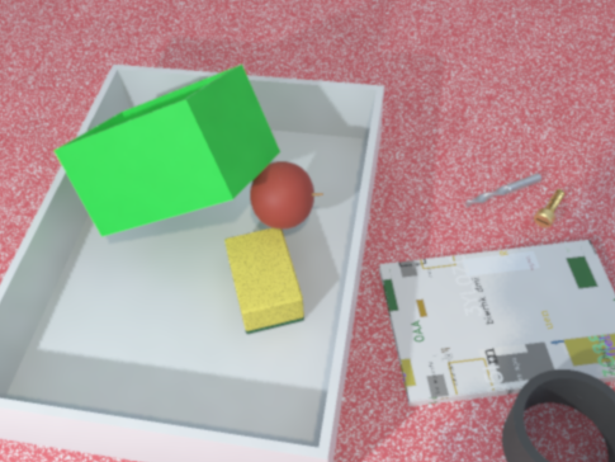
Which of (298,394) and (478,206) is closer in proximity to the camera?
(298,394)

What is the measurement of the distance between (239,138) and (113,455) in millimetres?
285

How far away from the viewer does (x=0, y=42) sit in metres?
0.927

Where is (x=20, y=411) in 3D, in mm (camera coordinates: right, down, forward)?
(-217, 137, 526)

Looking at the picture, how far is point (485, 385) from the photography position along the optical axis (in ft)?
1.947

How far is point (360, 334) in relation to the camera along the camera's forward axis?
0.639 meters

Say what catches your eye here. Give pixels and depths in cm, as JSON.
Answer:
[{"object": "bin", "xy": [171, 154], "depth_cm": 58.1}, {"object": "book", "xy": [506, 321], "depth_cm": 63.0}]

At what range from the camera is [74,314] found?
2.164 feet

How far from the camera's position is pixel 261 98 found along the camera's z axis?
766mm

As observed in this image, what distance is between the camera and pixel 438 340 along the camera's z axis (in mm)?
621

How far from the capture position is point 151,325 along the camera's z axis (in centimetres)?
64.9

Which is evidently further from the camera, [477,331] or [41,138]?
[41,138]

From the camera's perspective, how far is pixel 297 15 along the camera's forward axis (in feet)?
3.076

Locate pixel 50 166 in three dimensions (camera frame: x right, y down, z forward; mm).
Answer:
(-290, -72, 783)

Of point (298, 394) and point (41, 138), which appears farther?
point (41, 138)

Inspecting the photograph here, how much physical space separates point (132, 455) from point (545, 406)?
346 millimetres

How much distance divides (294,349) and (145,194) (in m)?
0.192

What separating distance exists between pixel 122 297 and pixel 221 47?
15.23 inches
